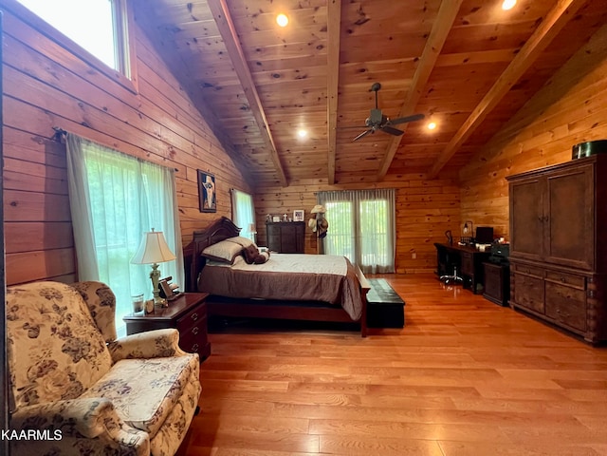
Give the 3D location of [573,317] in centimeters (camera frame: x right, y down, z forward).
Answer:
(285, 95, 259)

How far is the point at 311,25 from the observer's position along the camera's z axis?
2.69 m

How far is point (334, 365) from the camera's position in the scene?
2260 millimetres

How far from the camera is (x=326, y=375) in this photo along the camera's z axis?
211 centimetres

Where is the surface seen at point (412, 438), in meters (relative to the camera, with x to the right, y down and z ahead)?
(0.67, 1.29, 1.51)

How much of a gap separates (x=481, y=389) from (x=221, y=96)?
4.44 metres

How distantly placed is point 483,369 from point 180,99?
4.38 meters

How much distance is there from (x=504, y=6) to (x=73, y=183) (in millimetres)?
4219

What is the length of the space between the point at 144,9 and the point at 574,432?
4901 mm

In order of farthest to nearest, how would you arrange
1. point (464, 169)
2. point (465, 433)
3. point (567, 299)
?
point (464, 169) > point (567, 299) > point (465, 433)

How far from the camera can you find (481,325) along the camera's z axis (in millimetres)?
2990

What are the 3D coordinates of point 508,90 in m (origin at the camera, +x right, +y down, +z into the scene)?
(2.96, -1.97, 3.53)

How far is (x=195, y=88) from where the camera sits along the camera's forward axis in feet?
11.3

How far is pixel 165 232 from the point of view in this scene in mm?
2648

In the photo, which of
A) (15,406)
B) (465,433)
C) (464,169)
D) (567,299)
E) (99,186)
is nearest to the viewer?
(15,406)

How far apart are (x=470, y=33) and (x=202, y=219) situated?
4079 millimetres

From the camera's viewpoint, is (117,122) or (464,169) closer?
(117,122)

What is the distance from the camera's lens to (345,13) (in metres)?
2.59

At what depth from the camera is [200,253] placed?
314 cm

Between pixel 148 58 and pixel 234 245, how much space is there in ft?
7.46

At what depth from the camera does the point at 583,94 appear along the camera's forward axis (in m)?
2.97

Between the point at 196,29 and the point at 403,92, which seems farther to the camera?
the point at 403,92

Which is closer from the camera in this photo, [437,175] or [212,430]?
[212,430]
